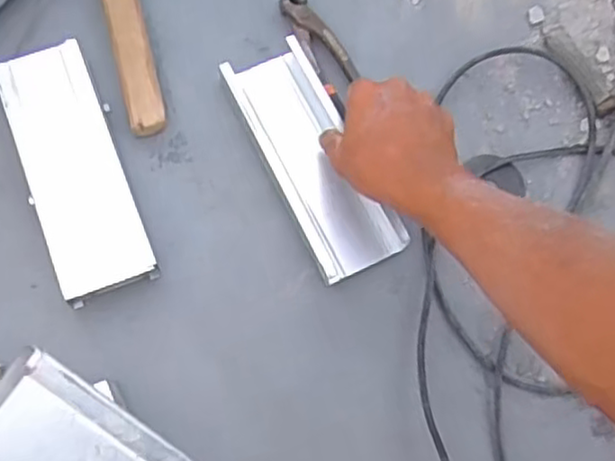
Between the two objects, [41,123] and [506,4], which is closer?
[41,123]

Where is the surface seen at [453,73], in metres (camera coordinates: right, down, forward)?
(0.141, -0.152, 0.664)

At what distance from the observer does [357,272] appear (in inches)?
23.60

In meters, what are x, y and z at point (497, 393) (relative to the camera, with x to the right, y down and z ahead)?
(0.158, 0.136, 0.572)

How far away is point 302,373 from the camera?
0.58 metres

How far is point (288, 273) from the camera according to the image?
597 millimetres

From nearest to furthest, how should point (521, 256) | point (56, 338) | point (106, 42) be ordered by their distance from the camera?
point (521, 256), point (56, 338), point (106, 42)

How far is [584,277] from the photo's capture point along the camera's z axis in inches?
13.44

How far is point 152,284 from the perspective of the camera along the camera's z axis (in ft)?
1.94

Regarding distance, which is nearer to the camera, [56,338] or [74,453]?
[74,453]

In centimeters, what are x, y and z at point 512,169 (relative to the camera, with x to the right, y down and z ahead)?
(19.1, -5.6, 63.8)

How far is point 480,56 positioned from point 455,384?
0.32 meters

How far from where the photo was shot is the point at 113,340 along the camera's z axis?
57.9 centimetres

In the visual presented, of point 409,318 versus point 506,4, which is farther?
point 506,4

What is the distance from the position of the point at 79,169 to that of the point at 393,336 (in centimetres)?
30.4

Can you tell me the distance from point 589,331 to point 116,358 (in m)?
0.39

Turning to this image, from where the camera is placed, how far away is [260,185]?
0.62 m

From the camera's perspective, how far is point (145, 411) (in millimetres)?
556

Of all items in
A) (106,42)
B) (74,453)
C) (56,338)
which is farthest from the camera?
(106,42)

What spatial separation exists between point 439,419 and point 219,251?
23.3 centimetres

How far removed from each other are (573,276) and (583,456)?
290mm

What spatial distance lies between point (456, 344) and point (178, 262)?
0.813 ft

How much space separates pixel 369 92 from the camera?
0.54 metres
